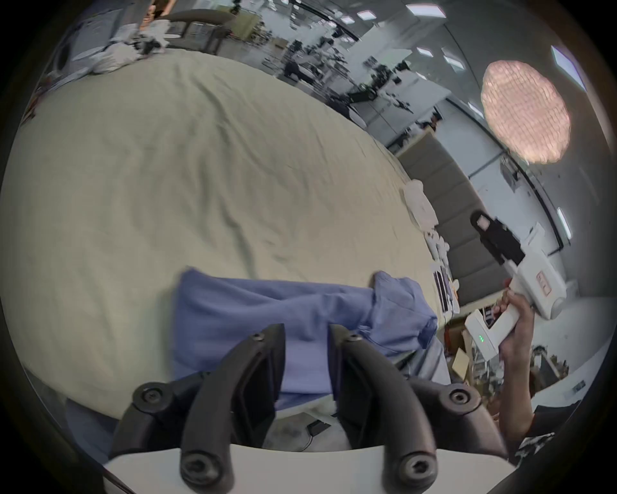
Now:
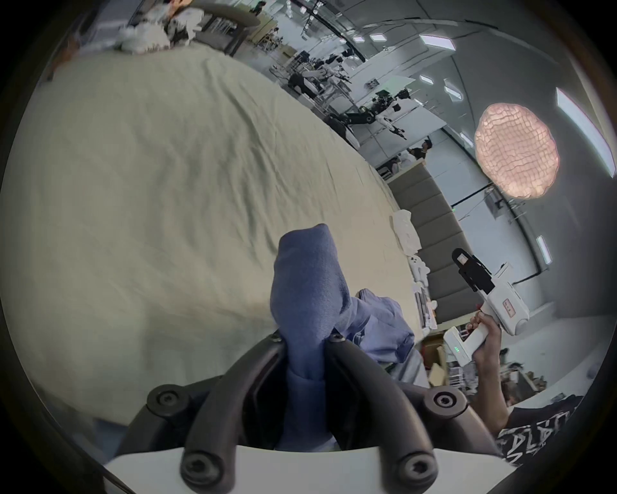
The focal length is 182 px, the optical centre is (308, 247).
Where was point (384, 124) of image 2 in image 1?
[388, 99]
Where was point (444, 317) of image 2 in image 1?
[468, 299]
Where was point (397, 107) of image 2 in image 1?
[398, 80]
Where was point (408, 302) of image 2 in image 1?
[428, 283]
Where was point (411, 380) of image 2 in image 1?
[430, 373]
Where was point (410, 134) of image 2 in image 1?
[416, 106]
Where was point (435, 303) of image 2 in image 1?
[457, 283]
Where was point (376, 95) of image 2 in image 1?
[374, 70]
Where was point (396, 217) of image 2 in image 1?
[407, 189]
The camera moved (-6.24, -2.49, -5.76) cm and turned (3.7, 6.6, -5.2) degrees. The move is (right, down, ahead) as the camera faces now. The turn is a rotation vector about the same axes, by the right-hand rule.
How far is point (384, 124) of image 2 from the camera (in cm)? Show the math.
Match in image 1: (388, 99)
Lens distortion: too large to triangulate
Depth ≈ 214.3 cm
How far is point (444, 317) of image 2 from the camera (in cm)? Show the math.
Match in image 1: (468, 299)
Lens distortion: too large to triangulate
Depth ≈ 80.7 cm
